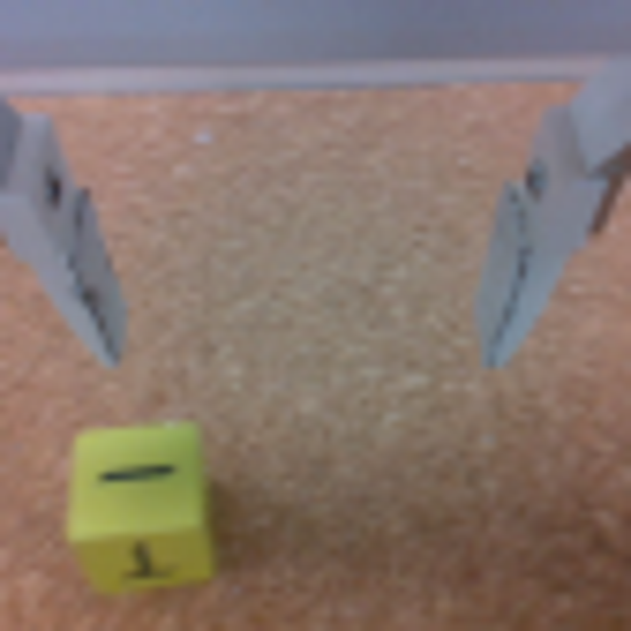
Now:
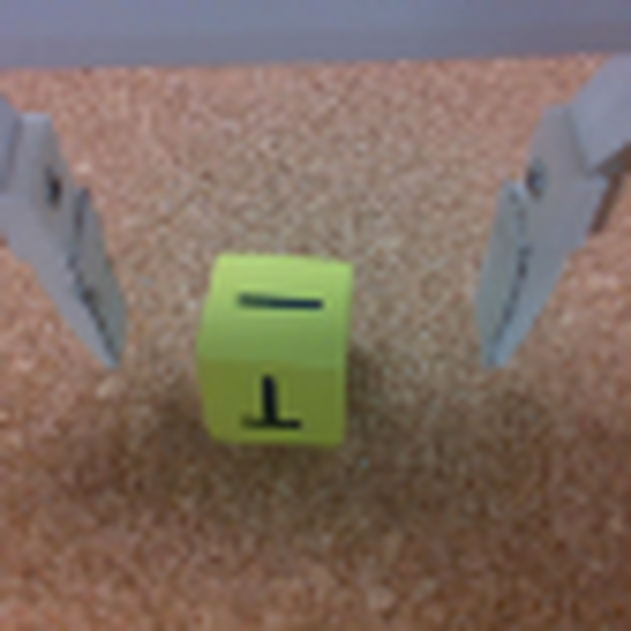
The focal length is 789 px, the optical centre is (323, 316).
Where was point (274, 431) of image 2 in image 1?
[152, 578]
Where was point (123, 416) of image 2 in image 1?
[14, 590]
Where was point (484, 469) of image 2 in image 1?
[334, 571]
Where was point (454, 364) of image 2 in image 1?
[299, 477]
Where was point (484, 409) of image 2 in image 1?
[328, 515]
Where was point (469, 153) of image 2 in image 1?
[291, 269]
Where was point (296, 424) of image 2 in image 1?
[169, 572]
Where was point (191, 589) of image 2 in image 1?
out of view
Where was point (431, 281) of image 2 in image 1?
[272, 401]
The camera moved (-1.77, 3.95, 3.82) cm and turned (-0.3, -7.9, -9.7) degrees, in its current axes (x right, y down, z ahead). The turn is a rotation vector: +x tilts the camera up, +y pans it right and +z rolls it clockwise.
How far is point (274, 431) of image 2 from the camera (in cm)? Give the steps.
Same point in image 1: (152, 578)
Lens distortion: small
Corrected for the turn = (152, 578) rotated by (0.3, 7.9, 9.7) degrees = (223, 545)
Disparity in y = 545 - 431 = 114 px
Pixels from centre = 545 - 316 = 229 px
Depth = (focal length * move down - pixels from centre * move ahead) / disparity = (789 * 3.95 - 229 * 3.82) / 114 = (3116.55 - 874.78) / 114 = 2241.77 / 114 = 19.7 cm
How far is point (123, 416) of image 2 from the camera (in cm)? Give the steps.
Same point in image 1: (14, 590)
Lens distortion: small
Corrected for the turn = (14, 590) rotated by (0.3, 7.9, 9.7) degrees = (95, 529)
Disparity in y = 529 - 416 = 113 px
Pixels from centre = 529 - 316 = 213 px
Depth = (focal length * move down - pixels from centre * move ahead) / disparity = (789 * 3.95 - 213 * 3.82) / 113 = (3116.55 - 813.66) / 113 = 2302.89 / 113 = 20.4 cm
